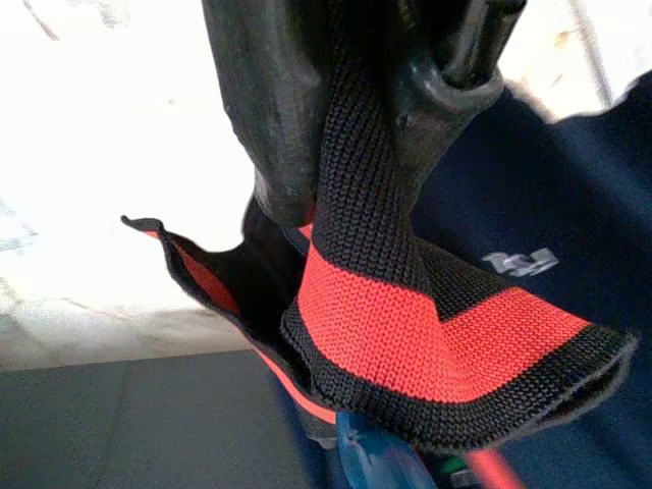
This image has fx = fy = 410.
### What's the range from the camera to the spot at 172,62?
About 663 mm

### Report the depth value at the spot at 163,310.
About 1025 mm

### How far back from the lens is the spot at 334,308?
About 65 mm

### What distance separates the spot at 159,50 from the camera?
About 649 mm

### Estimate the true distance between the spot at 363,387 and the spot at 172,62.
About 737 mm

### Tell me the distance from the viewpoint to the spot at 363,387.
About 65 mm

